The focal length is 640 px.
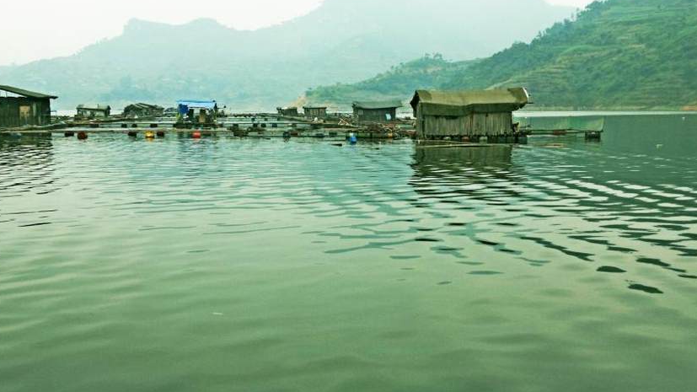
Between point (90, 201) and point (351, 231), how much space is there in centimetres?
1289

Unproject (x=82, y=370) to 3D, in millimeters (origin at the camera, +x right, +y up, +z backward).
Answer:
(-3973, -2603, -9476)

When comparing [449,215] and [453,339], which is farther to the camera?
[449,215]

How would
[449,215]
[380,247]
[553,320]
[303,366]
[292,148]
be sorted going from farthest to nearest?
[292,148], [449,215], [380,247], [553,320], [303,366]

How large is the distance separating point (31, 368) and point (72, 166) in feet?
120

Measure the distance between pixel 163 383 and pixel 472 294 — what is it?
22.1 ft

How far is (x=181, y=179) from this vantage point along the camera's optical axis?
3558 cm

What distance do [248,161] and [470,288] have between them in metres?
36.7

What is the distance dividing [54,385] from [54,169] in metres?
35.3

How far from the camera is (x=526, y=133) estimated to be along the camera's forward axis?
217 ft

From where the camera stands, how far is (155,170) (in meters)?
41.1

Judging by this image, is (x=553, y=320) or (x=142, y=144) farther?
(x=142, y=144)

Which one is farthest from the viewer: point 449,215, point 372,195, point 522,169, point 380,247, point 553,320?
point 522,169

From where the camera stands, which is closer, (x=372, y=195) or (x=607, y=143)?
(x=372, y=195)

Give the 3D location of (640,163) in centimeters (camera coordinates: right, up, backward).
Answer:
(2038, 223, -4469)

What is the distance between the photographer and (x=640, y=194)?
1154 inches

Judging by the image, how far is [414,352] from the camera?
396 inches

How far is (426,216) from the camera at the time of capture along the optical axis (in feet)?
75.3

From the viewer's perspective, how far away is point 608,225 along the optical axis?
21291 mm

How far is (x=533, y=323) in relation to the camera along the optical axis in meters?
11.5

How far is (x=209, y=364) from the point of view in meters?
9.62

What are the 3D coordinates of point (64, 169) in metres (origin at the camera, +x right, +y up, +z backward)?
(-18.17, 1.67, -40.79)

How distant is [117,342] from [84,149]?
54.2 m
